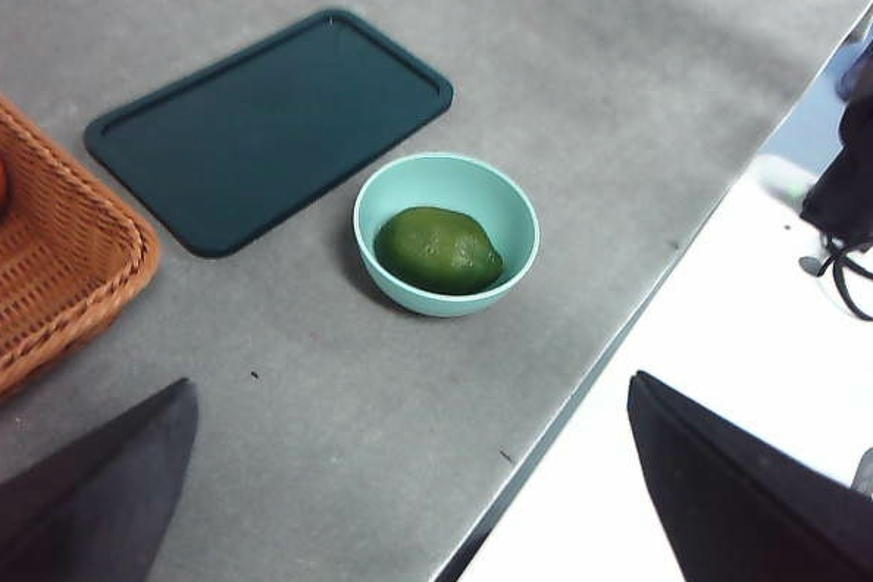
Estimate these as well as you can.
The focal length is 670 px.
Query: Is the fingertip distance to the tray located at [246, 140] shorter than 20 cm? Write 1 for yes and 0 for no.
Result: 0
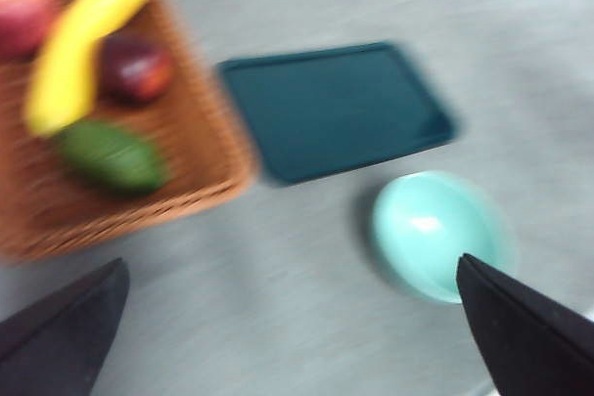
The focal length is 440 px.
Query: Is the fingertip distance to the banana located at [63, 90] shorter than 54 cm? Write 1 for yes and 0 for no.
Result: 1
